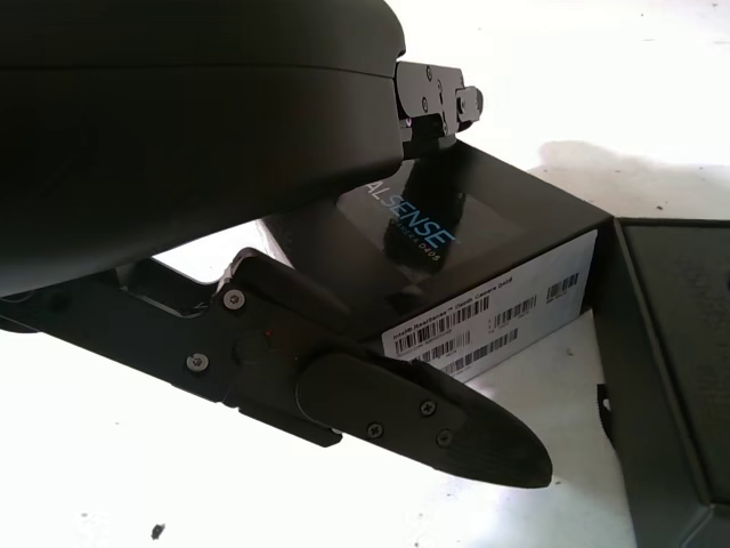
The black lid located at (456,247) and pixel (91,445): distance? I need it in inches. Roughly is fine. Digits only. 5
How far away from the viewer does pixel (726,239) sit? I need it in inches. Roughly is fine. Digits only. 4
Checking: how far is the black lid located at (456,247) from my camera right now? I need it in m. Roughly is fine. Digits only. 0.12
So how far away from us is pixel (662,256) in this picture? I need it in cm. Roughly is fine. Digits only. 11
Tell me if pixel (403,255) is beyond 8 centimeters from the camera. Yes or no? yes
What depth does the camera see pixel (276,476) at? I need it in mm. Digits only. 122
